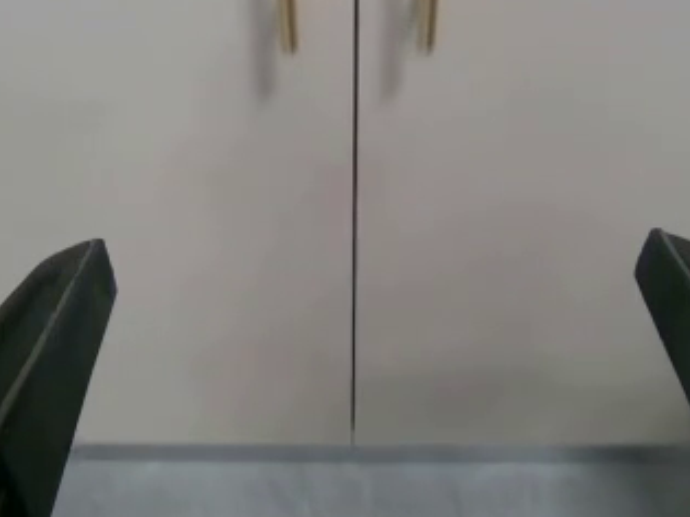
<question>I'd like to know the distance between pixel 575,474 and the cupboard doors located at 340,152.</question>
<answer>The actual distance between pixel 575,474 and the cupboard doors located at 340,152 is close to 20.4 in.</answer>
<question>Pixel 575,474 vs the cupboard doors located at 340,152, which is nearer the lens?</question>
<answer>Comparing how far pixel 575,474 and the cupboard doors located at 340,152 are from the camera, the nearer is the cupboard doors located at 340,152.</answer>
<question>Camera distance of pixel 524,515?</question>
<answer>Measured from the camera, pixel 524,515 is 29.9 in away.</answer>
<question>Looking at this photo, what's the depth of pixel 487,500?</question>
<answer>Pixel 487,500 lies at roughly 30.4 in from the camera.</answer>
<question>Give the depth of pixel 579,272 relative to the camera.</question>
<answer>The camera is separated from pixel 579,272 by 21.7 in.</answer>
